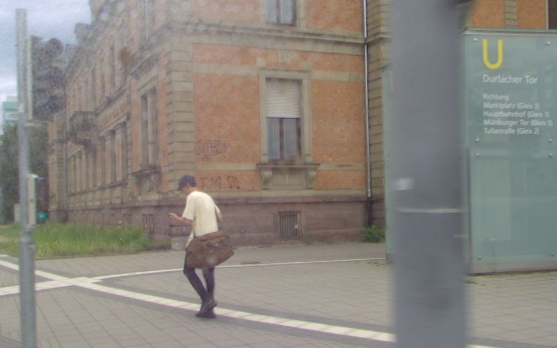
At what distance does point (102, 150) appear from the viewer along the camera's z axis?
3186 cm

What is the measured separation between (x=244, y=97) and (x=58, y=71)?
13.2 meters

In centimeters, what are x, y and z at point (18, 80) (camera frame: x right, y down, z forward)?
(-260, -91, 563)

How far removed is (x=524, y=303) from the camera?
8138mm

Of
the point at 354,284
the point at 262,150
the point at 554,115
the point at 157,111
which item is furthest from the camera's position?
the point at 157,111

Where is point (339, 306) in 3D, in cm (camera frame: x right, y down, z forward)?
(81, 173, 806)

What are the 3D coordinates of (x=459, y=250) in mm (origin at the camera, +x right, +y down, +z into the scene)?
(905, 379, 3144)

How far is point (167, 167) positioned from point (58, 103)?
12615 mm

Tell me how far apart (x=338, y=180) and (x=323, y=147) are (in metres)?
1.19

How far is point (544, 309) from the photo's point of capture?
25.7ft

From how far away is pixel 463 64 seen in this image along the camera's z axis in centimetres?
326

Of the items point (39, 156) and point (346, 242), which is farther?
point (39, 156)

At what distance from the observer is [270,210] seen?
739 inches

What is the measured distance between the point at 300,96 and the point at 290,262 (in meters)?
6.74

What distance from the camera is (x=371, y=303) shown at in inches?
324

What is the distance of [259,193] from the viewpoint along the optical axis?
18.6 metres

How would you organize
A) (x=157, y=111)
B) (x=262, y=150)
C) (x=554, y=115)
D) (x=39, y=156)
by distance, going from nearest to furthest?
(x=554, y=115) → (x=262, y=150) → (x=157, y=111) → (x=39, y=156)

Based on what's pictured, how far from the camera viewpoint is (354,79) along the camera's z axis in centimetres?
2058

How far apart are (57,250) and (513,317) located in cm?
1235

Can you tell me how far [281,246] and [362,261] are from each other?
4764mm

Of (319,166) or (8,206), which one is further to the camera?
(8,206)

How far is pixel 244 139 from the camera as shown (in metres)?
18.5
